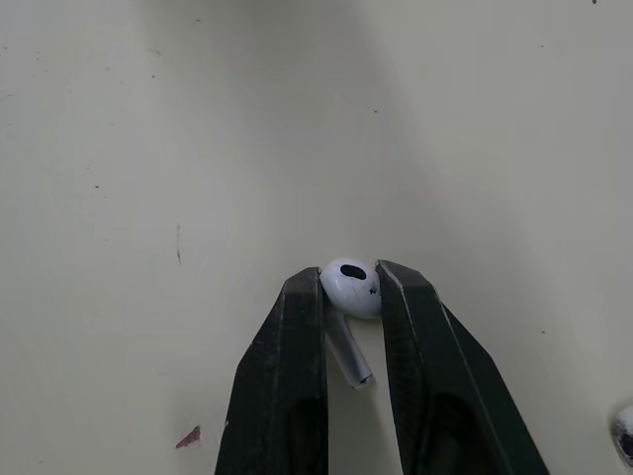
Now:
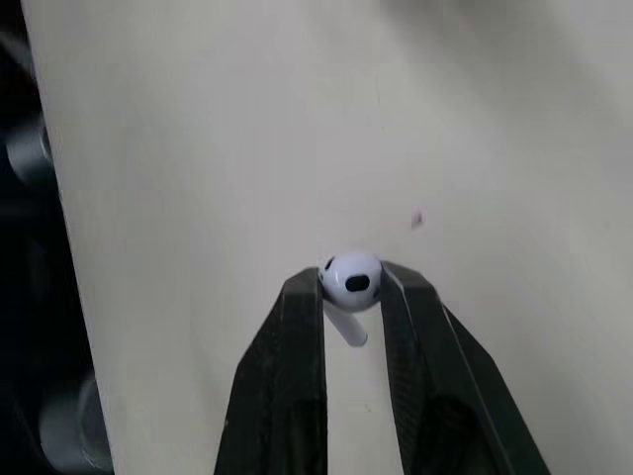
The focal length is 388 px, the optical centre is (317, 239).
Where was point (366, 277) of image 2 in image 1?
moved
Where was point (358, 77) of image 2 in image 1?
[26, 71]
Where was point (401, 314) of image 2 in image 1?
on the gripper
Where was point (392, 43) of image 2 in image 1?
[95, 34]
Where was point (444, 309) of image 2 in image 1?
on the gripper
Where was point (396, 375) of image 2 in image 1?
on the gripper
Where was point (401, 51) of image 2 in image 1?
[102, 48]
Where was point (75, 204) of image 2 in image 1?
out of view
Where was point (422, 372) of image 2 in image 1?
on the gripper
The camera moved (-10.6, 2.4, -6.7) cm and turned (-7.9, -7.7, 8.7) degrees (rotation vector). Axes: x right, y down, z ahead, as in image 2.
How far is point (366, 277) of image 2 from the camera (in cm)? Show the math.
Same point in image 1: it moved, so can't triangulate
Depth ≈ 9.3 cm
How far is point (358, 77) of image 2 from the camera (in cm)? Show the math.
Same point in image 1: (26, 71)
Lens distortion: small
With the camera's turn undone = (26, 71) rotated by (7.9, 7.7, -8.7) degrees = (62, 65)
Parallax in x = 62 - 358 = -296 px
Pixels from centre = 62 - 317 = -255 px
Depth = (focal length · move right - pixels from centre · move ahead) / parallax = (388 · (-10.6) - (-255) · (-6.7)) / (-296) = (-4112.8 - 1708.5) / (-296) = -5821.3 / (-296) = 19.7 cm
